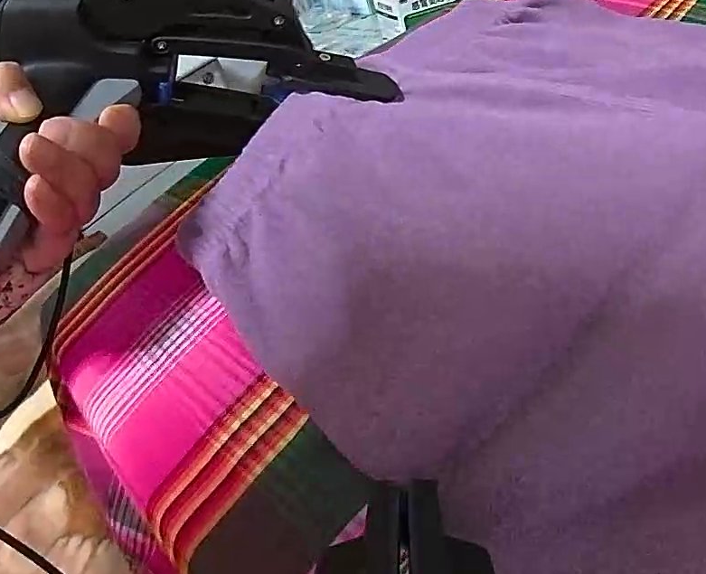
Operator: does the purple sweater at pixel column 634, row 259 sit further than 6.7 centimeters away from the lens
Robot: Yes
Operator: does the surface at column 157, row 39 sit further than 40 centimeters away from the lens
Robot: No
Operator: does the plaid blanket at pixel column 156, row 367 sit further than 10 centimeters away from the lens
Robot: Yes
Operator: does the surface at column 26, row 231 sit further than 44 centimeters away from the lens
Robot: No
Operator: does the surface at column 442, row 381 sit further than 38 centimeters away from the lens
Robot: No
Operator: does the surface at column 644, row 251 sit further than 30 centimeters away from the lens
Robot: No
